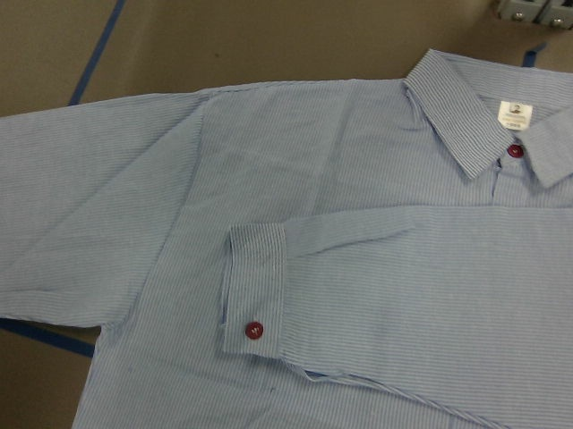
Measured from the camera, the spot at <176, 201> is 354 millimeters away.
The distance from the camera to the spot at <164, 217> minus the distance to the spot at <479, 385> comes out to 59 millimeters.
From where the picture was taken, the spot at <257, 290> is about 323 millimeters away.
The straight-line distance between the spot at <79, 222> and the spot at <473, 226> is 326 millimeters.
The camera is separated from the spot at <473, 226> by 324 millimeters.
As far as I can tell, the spot at <79, 222> is 356 millimeters from the camera.
